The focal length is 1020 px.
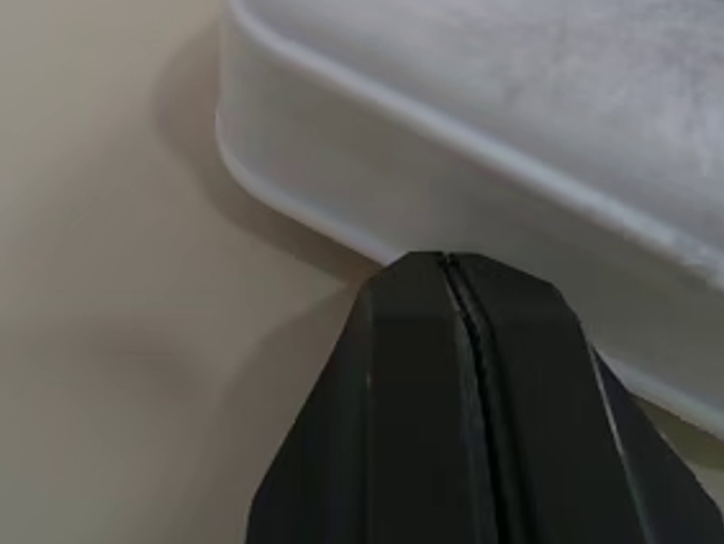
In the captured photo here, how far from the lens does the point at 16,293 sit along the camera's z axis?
0.335ft

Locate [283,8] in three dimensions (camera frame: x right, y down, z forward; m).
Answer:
(-0.007, -0.024, 0.093)

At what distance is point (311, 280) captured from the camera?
0.109m

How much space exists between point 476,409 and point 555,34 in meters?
0.039

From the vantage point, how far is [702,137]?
0.083 metres

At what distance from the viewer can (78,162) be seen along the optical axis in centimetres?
11.4

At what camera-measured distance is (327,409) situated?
0.239 ft

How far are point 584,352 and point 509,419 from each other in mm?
12

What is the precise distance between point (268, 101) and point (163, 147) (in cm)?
2.5

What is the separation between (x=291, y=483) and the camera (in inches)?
2.65

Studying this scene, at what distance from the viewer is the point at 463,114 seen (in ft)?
0.287

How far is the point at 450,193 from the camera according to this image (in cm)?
9.2

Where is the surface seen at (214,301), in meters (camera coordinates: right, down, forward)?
(-0.015, 0.003, 0.106)

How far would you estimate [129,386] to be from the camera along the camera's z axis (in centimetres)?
9.7

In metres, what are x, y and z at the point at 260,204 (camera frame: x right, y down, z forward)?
(-0.011, -0.008, 0.114)

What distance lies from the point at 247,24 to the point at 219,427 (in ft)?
0.125

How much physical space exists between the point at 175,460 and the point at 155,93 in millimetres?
49
